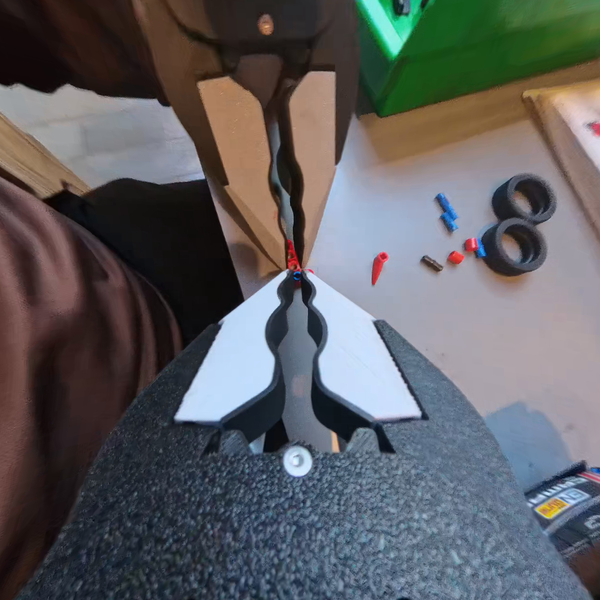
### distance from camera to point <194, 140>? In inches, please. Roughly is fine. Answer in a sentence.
It's roughly 4 inches from the lens.

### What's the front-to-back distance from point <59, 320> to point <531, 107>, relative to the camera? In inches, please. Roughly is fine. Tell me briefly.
Roughly 3 inches farther from the camera.

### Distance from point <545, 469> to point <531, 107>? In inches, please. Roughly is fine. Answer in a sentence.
The distance is about 12 inches.

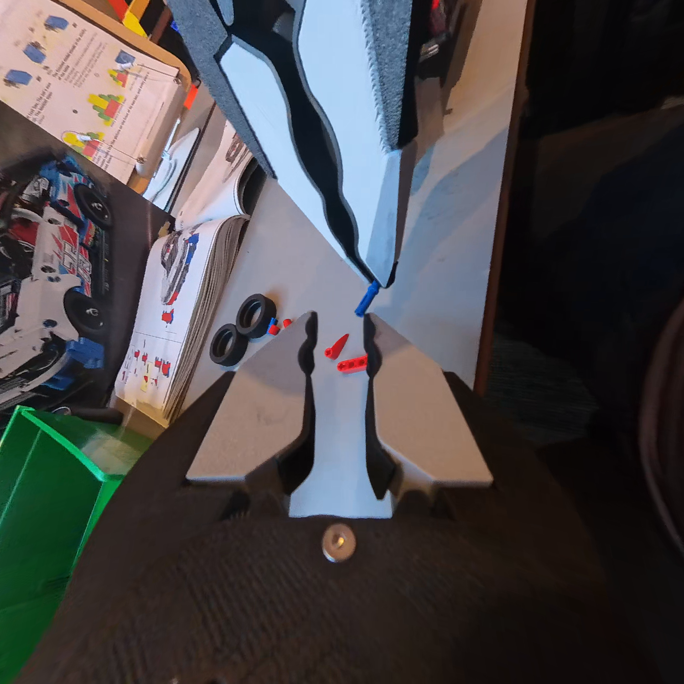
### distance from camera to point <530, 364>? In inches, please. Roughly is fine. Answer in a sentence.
It's roughly 29 inches from the lens.

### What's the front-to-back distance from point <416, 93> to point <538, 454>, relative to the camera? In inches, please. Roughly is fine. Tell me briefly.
Roughly 6 inches farther from the camera.

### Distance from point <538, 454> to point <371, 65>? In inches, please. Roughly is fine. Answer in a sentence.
The distance is about 12 inches.

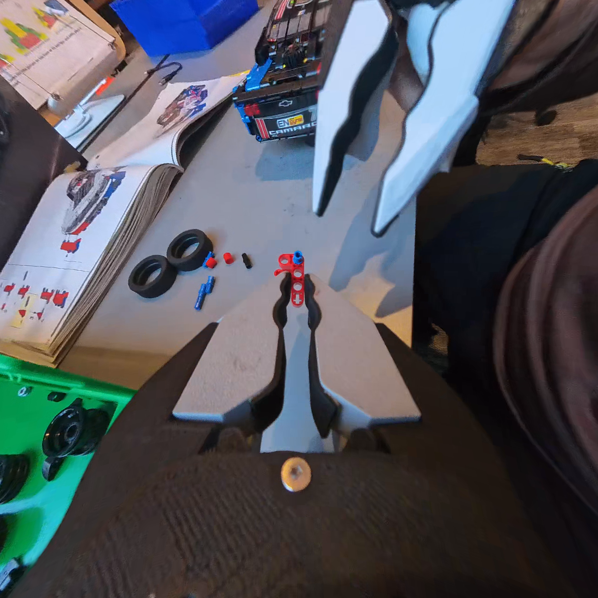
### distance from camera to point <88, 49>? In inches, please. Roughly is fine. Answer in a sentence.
It's roughly 18 inches from the lens.

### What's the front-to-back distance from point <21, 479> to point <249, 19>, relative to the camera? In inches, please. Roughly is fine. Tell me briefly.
Roughly 16 inches farther from the camera.

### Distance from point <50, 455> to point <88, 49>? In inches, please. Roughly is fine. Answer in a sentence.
The distance is about 27 inches.

